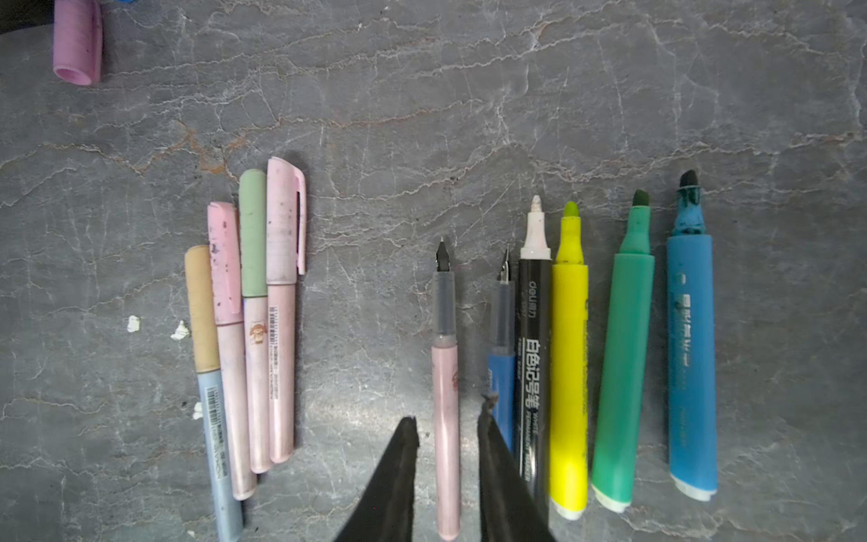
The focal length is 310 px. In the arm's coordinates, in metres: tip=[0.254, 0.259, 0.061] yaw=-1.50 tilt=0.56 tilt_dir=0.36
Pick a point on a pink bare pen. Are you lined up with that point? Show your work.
Pink bare pen: at (445, 398)
Where the gripper would land: (457, 389)
Error right in the picture ≈ -0.004 m
Error up in the picture ≈ -0.004 m
Picture right, in the arm's axes = (cos(yaw), sin(yaw)) = (cos(-1.50), sin(-1.50)) = (0.071, -0.997)
Picture up, in the arm's axes = (-sin(yaw), cos(yaw)) = (0.997, 0.071)
Move = error right × picture right + error up × picture up = -0.004 × (0.071, -0.997) + (-0.004) × (0.997, 0.071) = (-0.004, 0.004) m
New position = tip + move = (0.254, 0.259) + (-0.004, 0.004) = (0.250, 0.263) m
Distance to move = √((-0.004)² + 0.004²) = 0.006 m
Lined up (within 0.02 m)? 0.006 < 0.02, so yes
